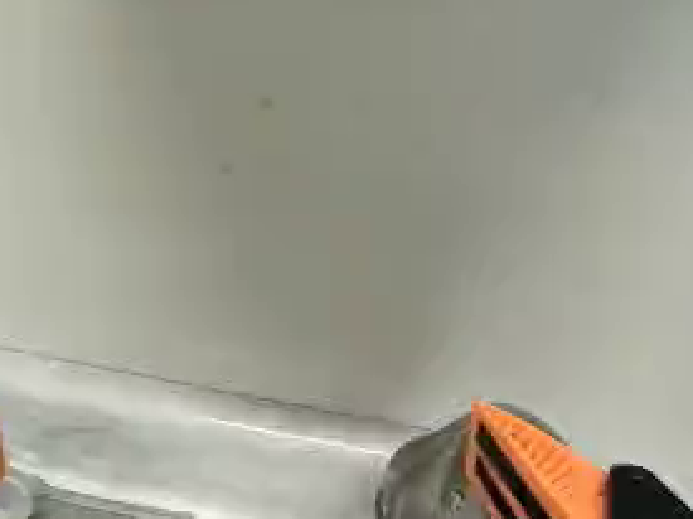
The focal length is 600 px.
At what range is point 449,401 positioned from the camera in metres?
0.384

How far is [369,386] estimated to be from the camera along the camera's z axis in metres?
0.385

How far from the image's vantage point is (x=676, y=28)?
25.7cm

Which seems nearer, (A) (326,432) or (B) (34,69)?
(B) (34,69)

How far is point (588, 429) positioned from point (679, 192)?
15.8 cm

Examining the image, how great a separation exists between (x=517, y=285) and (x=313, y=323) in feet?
0.368

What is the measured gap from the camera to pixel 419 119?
0.932ft

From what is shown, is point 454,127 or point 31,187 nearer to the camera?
point 454,127

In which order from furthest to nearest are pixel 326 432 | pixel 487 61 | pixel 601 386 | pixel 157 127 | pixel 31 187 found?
1. pixel 326 432
2. pixel 601 386
3. pixel 31 187
4. pixel 157 127
5. pixel 487 61

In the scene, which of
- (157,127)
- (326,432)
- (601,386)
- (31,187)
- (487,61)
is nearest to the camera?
(487,61)

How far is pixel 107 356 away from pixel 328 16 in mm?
267

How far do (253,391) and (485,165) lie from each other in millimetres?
210

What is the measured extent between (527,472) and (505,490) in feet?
0.055

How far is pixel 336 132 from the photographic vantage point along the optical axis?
29.0 cm

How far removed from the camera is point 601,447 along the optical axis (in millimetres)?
392

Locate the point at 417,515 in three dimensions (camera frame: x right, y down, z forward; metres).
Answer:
(0.029, 0.109, 0.259)

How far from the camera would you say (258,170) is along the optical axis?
0.304 metres

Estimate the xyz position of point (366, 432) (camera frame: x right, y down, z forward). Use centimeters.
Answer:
(1.2, 11.4, 39.6)

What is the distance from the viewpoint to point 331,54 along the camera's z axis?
0.270m

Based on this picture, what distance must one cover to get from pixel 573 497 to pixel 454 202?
0.598 feet

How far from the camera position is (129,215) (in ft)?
1.070

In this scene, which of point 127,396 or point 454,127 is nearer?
point 454,127

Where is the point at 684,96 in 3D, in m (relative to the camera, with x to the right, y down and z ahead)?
(0.132, -0.064, 0.272)
